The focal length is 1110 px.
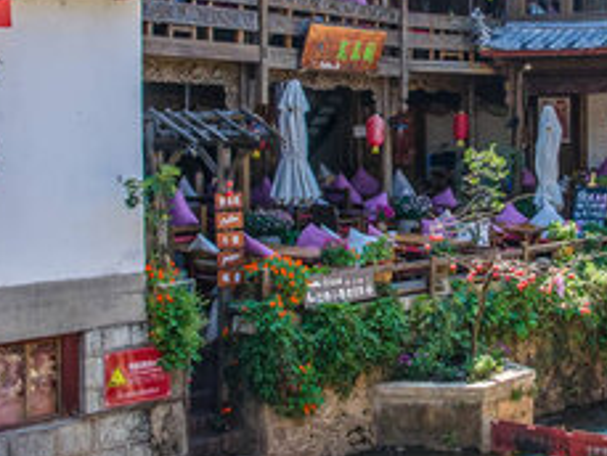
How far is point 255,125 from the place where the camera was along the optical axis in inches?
569

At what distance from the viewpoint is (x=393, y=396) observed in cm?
1341

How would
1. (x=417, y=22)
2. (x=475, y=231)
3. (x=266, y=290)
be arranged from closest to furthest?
(x=266, y=290)
(x=475, y=231)
(x=417, y=22)

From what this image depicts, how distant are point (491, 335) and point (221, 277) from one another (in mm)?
3909

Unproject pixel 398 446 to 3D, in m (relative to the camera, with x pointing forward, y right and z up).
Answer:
(13.46, 1.16, -2.59)

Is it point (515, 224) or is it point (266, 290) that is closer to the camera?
point (266, 290)

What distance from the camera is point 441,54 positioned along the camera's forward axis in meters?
20.3

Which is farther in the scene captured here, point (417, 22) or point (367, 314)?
point (417, 22)

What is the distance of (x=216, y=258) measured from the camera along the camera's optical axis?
13.2m

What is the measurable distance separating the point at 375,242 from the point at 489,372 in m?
2.14

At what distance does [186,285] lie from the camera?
39.7 feet

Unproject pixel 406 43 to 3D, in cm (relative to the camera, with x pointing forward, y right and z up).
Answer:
(1903, 178, 318)

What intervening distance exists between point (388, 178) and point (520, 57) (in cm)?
395

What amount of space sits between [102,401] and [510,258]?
6.51 metres

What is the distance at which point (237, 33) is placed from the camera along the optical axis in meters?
16.0

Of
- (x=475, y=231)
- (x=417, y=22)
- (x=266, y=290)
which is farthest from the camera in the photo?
(x=417, y=22)

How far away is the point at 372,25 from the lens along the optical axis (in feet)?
60.5

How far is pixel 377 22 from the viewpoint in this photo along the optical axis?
18.4 meters

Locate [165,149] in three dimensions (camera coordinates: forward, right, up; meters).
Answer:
(14.09, -1.67, 0.98)

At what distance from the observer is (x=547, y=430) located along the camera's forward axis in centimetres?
1270

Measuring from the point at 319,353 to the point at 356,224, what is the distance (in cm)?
467

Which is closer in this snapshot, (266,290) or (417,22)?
(266,290)

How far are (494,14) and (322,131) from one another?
445cm
